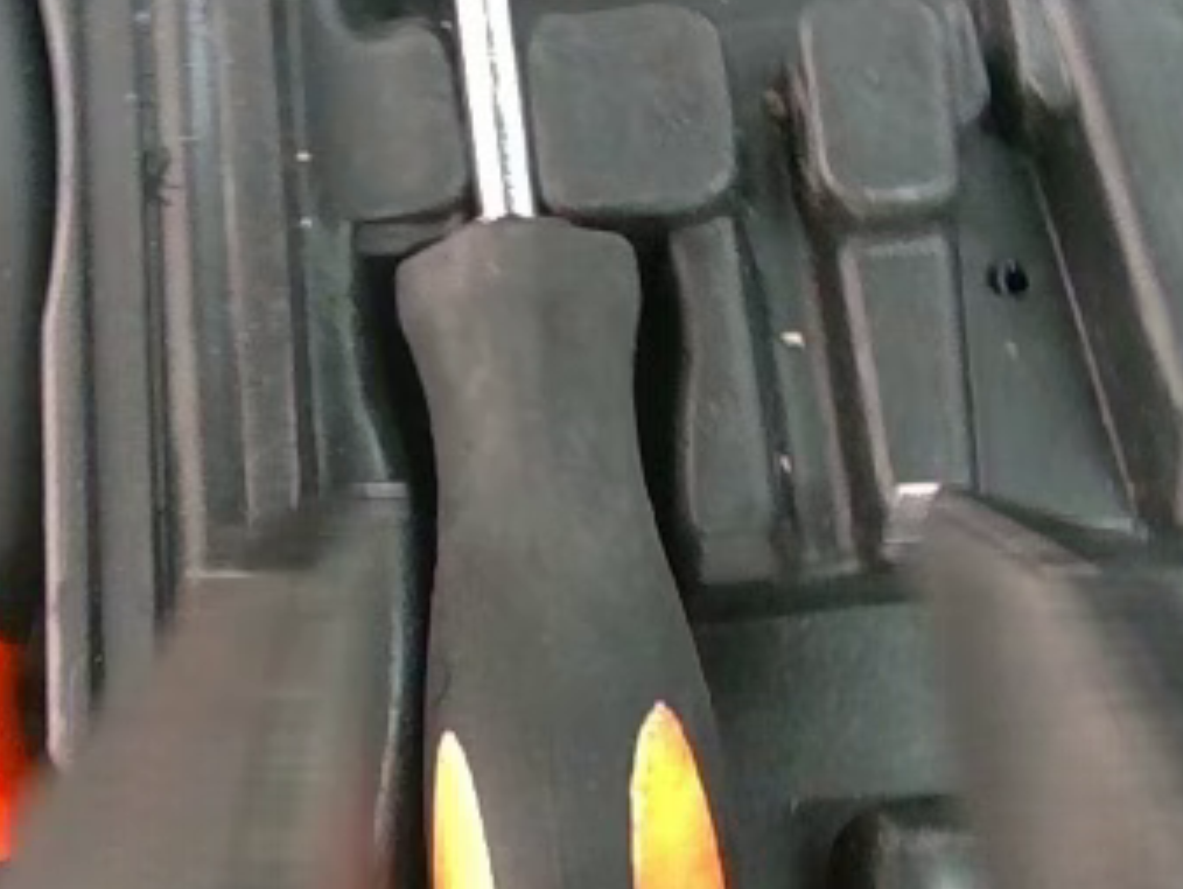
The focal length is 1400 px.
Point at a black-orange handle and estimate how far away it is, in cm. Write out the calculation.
Position in the image: (561, 666)
Opposite edges: (424, 748), (713, 719)
Apparent size = √((713 - 424)² + (748 - 719)²) = 290 px
True size ≈ 2.2 cm
Distance = focal length · true size / apparent size = 1400 · 2.2 / 290 = 10.6 cm
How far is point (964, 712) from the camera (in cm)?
9.8
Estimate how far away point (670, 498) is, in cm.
11.4
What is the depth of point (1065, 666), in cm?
7.9
